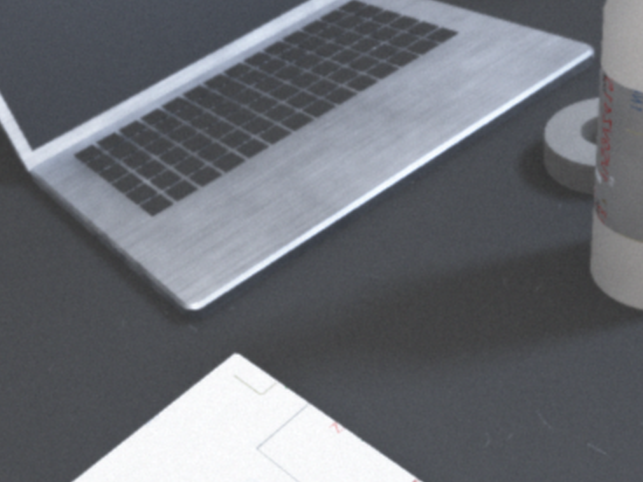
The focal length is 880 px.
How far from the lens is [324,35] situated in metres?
0.677

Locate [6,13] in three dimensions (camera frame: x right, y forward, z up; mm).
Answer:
(-219, 590, 160)

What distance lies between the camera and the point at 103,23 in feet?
2.054

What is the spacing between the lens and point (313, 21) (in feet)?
2.290

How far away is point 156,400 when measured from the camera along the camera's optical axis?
0.432 meters

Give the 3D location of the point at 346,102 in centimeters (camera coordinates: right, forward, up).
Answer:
(1.6, 59.9, 9.3)

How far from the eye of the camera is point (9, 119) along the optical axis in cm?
59.4

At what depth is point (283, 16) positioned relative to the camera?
0.700 meters

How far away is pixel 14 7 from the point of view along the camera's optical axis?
593 millimetres

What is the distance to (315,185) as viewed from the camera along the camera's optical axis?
0.531 meters

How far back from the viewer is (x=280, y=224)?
0.507m
